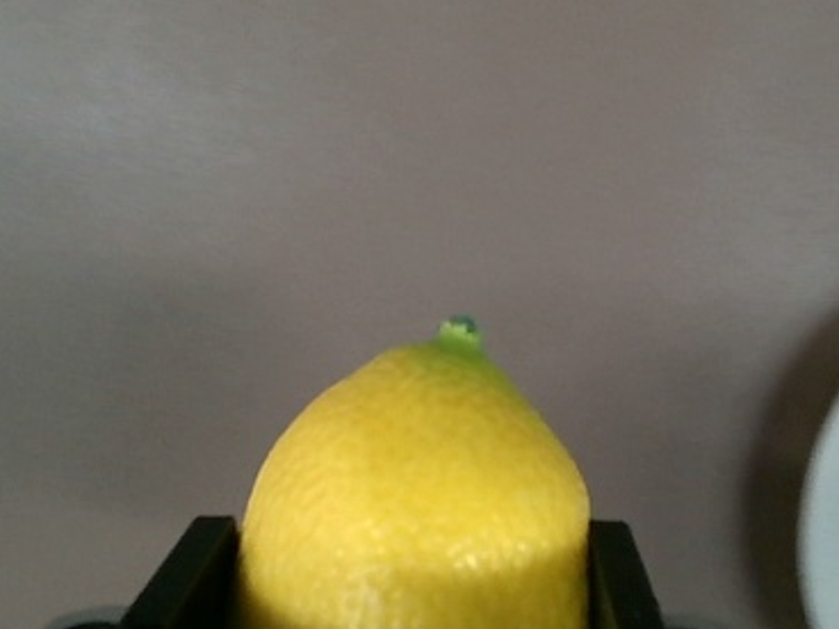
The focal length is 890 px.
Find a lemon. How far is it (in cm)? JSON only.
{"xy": [409, 623], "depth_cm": 12.4}
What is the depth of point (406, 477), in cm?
13.5
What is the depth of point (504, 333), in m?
0.314
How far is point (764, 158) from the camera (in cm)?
31.2
